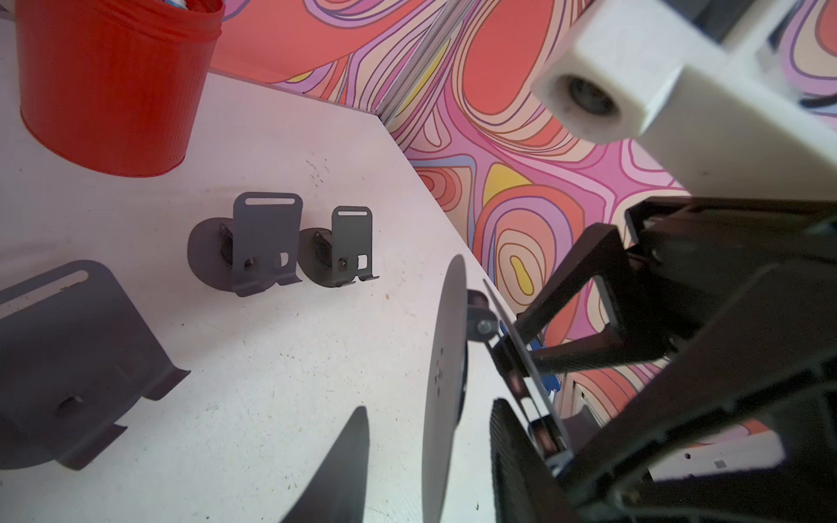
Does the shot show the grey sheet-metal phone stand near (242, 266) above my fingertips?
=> yes
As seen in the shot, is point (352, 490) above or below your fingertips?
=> below
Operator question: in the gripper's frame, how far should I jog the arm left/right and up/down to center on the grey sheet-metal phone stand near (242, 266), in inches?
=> left: 6.0 inches, down: 1.3 inches
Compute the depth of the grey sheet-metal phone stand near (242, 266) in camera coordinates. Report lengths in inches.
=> 9.9 inches
